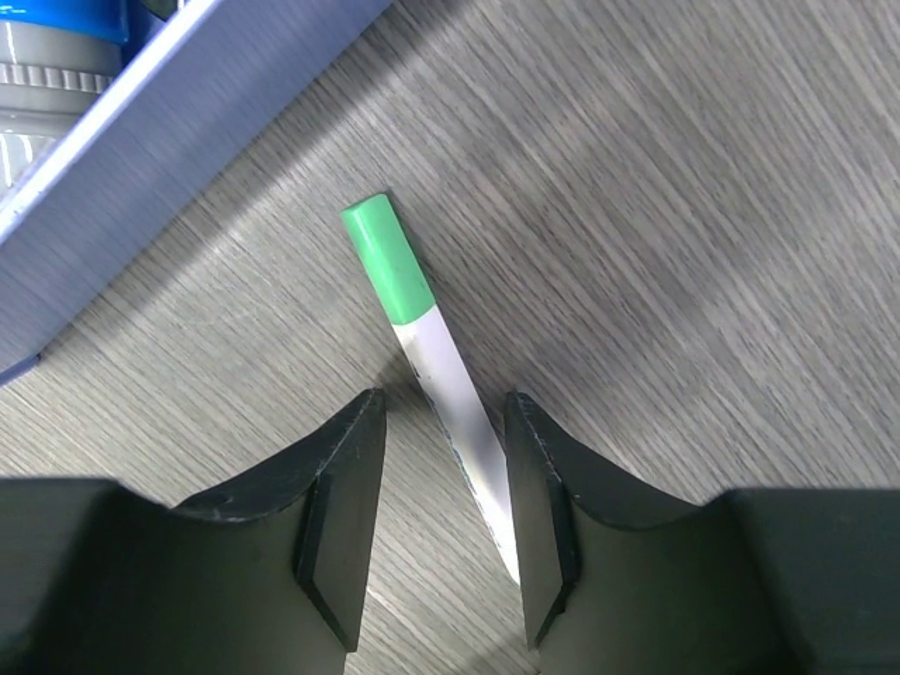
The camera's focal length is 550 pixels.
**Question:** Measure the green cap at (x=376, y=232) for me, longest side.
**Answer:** Roughly 0.030m.

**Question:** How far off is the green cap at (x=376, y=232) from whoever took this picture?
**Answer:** Roughly 0.127m.

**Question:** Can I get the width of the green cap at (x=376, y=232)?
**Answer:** Roughly 0.012m.

